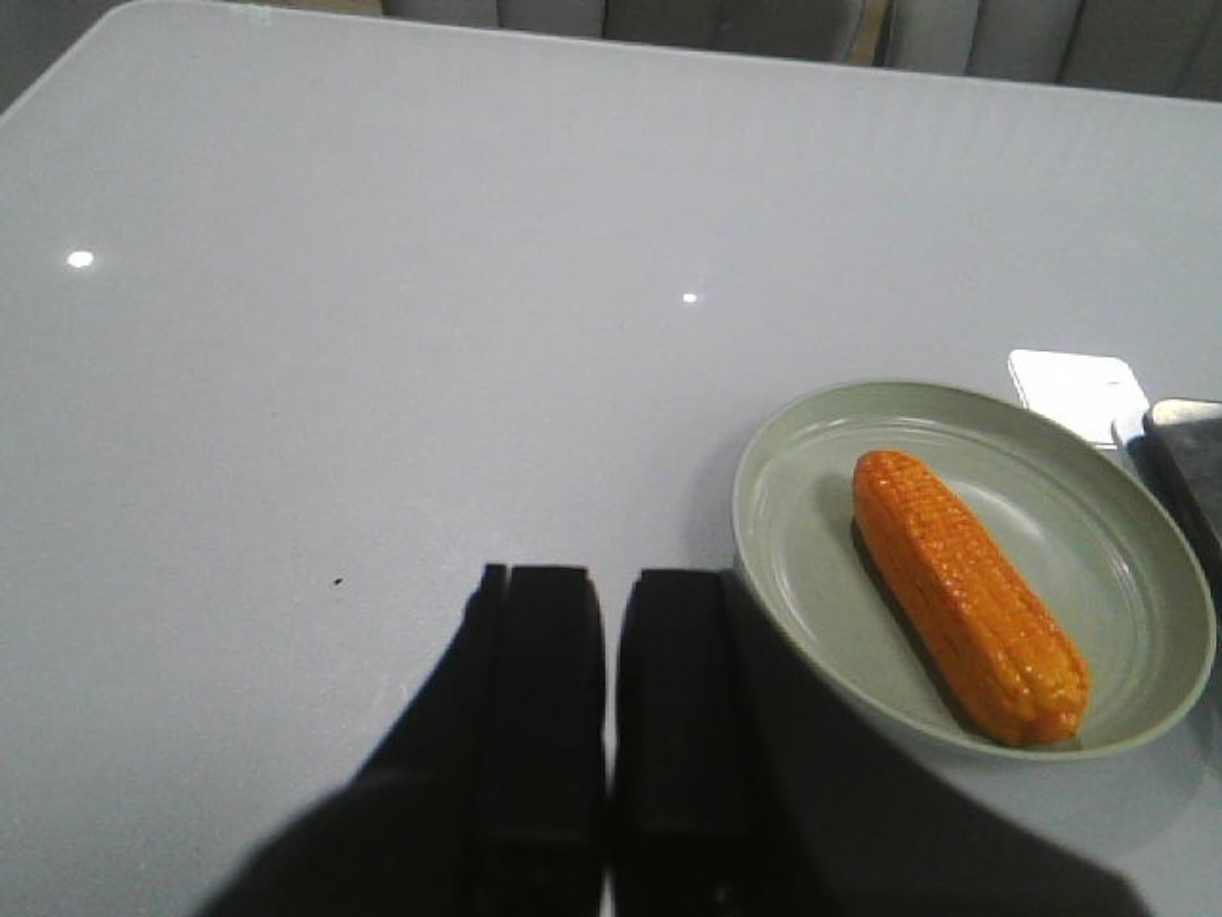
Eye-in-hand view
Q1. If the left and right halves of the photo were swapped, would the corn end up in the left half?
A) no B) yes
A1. B

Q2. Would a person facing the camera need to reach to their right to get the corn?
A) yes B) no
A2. B

